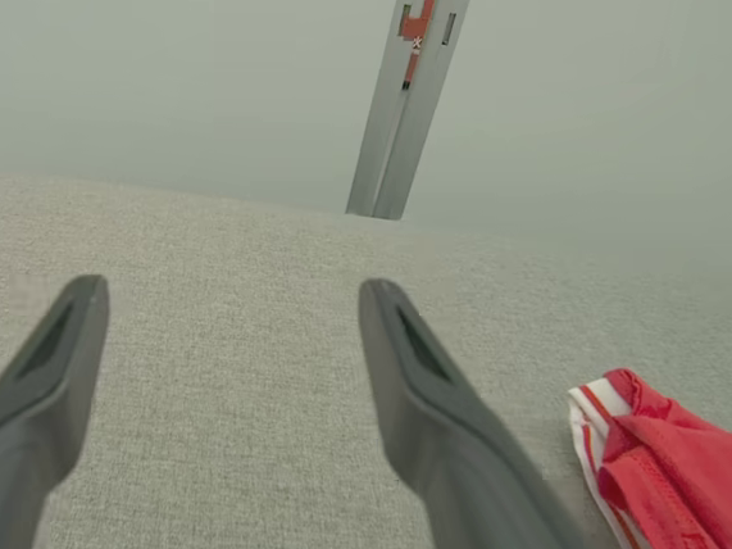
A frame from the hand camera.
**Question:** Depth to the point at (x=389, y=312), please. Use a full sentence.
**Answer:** The distance between the lens and the point at (x=389, y=312) is 3.9 inches.

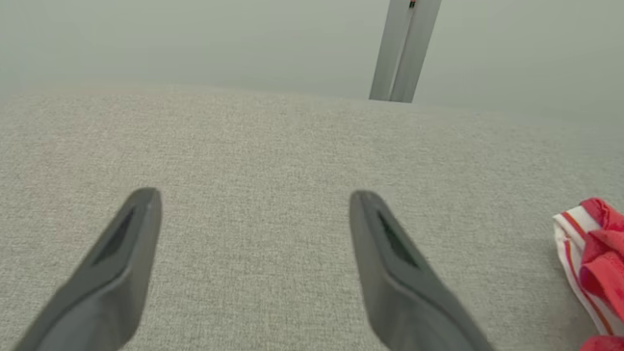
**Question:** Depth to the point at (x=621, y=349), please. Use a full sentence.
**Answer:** The distance between the lens and the point at (x=621, y=349) is 9.1 inches.

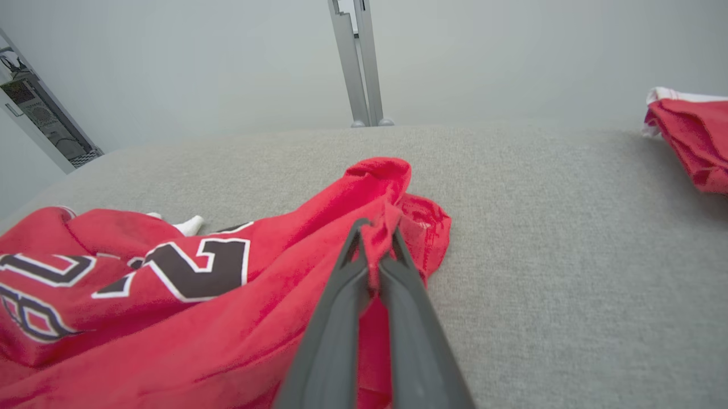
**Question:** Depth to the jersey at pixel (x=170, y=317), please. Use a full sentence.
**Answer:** The distance between the lens and the jersey at pixel (x=170, y=317) is 5.9 inches.

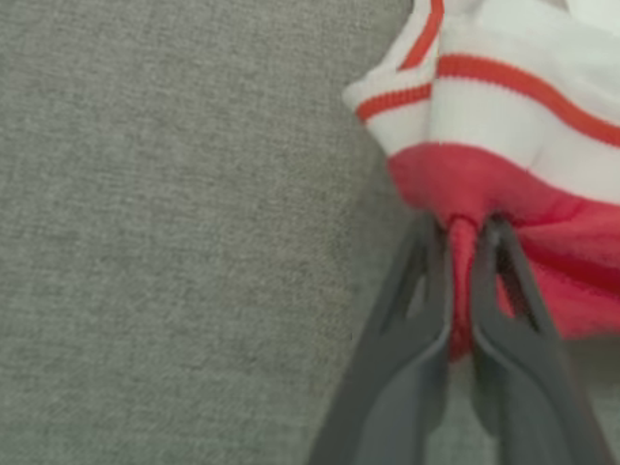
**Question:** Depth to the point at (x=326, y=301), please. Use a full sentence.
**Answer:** The distance between the lens and the point at (x=326, y=301) is 5.6 inches.

